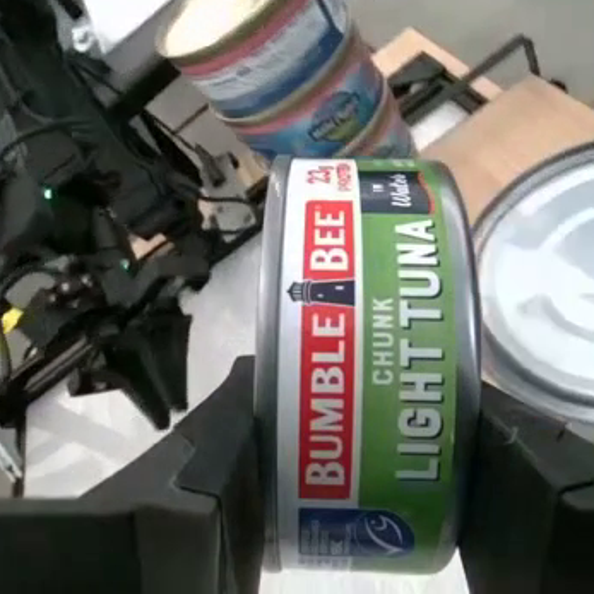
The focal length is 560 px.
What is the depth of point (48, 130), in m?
0.521
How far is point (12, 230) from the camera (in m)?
0.427
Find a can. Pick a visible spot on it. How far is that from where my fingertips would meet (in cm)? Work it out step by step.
Where the fingertips would meet: at (353, 384), depth ≈ 10.9 cm
Can: at (368, 365), depth ≈ 8.1 cm
Forward = object depth - fingertip depth = 8.1 - 10.9 = -2.8 cm
Right of the fingertips ≈ 0.0 cm
Down from the fingertips ≈ -0.7 cm
Total distance = sqrt(forward^2 + right^2 + down^2) = sqrt((-2.8)^2 + 0.0^2 + (-0.7)^2) = 2.9 cm
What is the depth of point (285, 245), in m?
0.088
